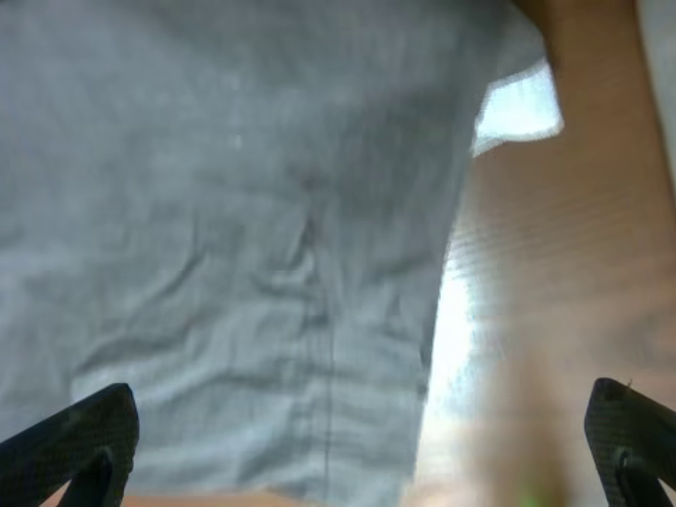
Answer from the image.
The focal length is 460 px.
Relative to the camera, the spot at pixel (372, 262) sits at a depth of 20.9 cm.
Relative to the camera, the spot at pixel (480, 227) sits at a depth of 19.4 cm.
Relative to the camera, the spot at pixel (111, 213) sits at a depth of 21.7 cm.
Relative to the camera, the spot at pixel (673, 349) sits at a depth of 20.7 cm.
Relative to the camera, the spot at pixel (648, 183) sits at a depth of 17.4 cm.
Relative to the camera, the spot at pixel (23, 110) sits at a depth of 19.9 cm.
